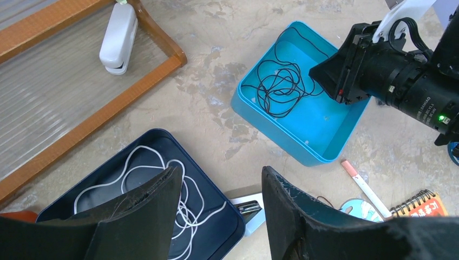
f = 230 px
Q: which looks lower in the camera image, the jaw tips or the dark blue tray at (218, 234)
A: the dark blue tray at (218, 234)
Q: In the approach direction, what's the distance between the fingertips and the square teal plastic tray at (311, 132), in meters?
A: 0.192
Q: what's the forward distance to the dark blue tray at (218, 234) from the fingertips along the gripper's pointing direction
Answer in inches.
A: 1.4
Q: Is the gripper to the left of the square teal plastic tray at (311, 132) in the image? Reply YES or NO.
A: YES
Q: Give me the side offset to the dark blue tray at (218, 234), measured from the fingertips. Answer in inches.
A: 0.5 to the left
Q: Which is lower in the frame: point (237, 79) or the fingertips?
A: the fingertips
